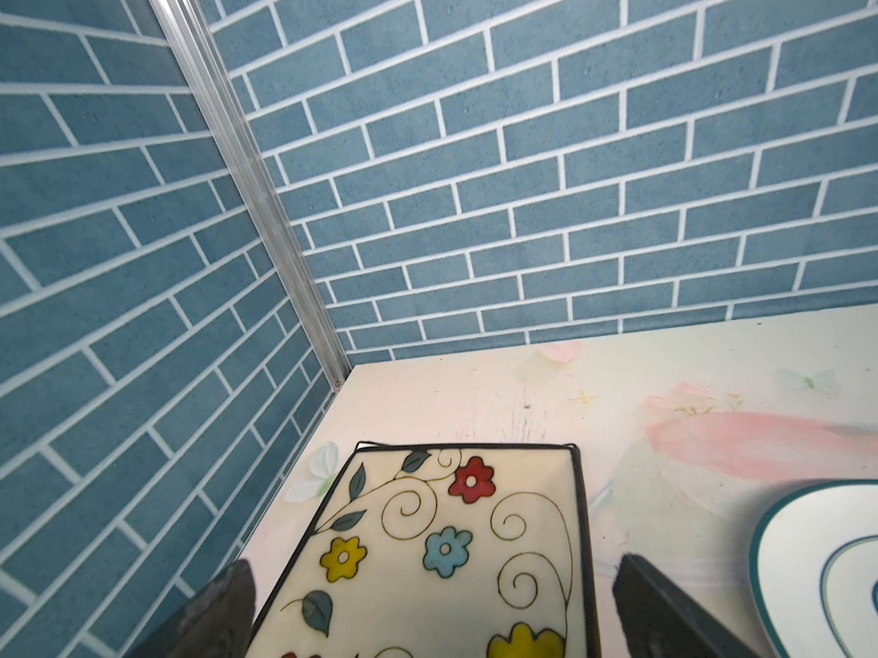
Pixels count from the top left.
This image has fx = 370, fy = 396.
State whether the round plate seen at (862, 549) appears left or right of the gripper.
right

fingertips to the round plate, forward component along the approach axis only in m? Leave out the unit.
0.094

